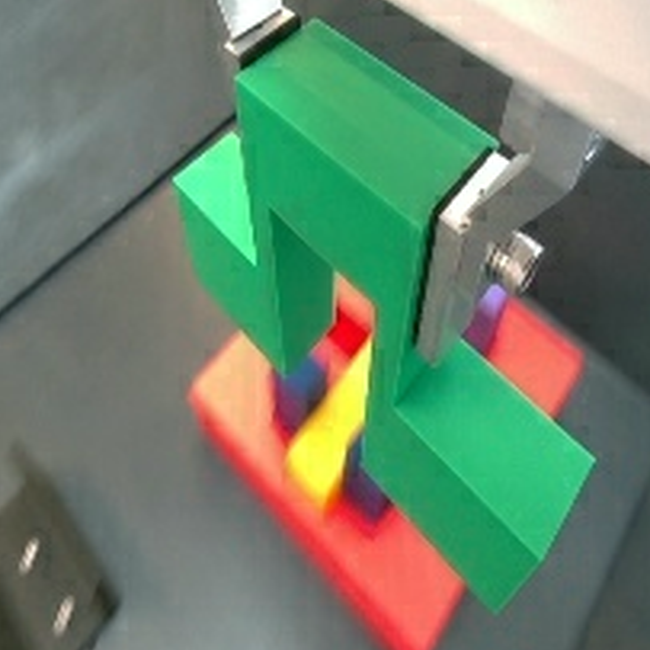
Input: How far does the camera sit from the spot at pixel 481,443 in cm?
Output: 14.1 centimeters
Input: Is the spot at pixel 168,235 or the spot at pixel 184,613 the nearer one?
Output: the spot at pixel 184,613
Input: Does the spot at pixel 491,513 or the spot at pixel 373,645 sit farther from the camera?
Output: the spot at pixel 373,645
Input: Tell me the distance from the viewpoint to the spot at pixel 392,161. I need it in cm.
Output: 11.4 centimeters
